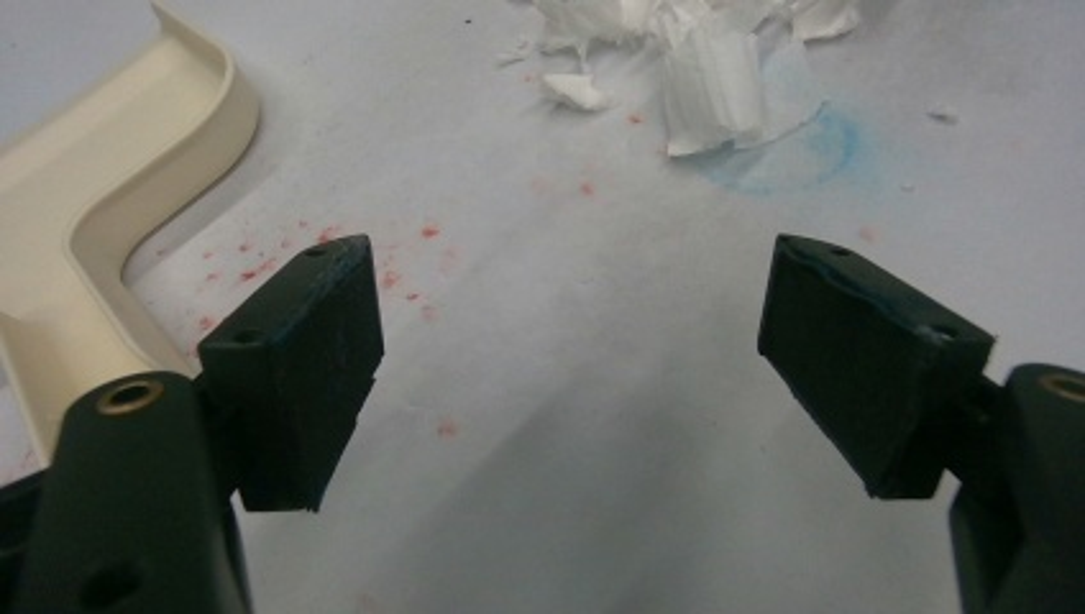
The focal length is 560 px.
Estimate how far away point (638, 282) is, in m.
0.14
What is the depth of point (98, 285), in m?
0.14
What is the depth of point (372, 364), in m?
0.10
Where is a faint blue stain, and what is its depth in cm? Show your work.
Position in the image: (815, 154)
Endpoints: (720, 185), (858, 132)
Size in pixels = √((858 − 720)² + (185 − 132)²) = 148 px
True size ≈ 4.1 cm
Distance from the camera = focal length × true size ÷ size in pixels = 560 × 4.1 ÷ 148 = 15.5 cm
